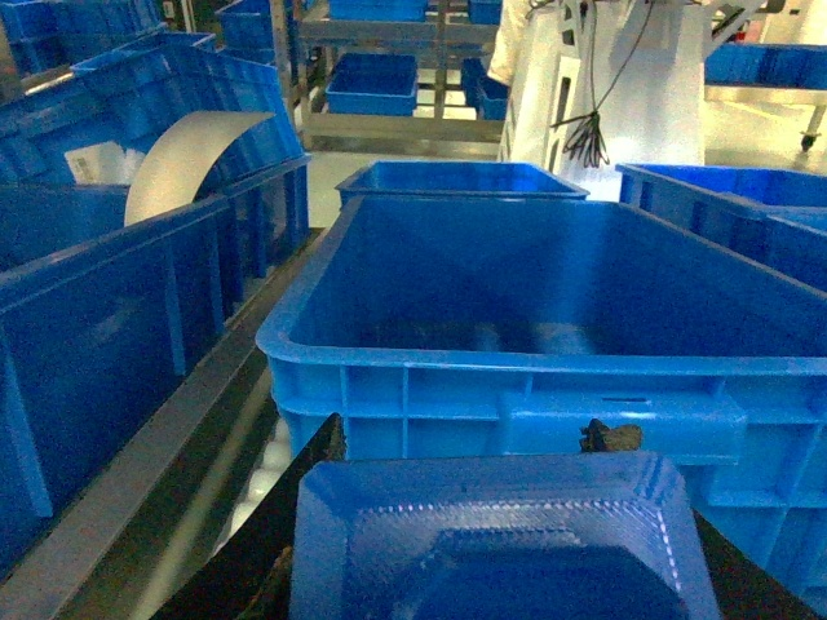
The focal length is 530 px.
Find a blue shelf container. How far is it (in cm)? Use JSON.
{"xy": [437, 535], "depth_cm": 5.8}
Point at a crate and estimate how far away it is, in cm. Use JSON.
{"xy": [721, 203], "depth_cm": 64.4}
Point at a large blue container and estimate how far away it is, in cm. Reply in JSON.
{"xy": [136, 300], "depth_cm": 42.2}
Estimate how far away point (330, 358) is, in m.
0.210
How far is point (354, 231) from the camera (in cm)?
50.2
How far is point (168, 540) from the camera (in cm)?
33.4
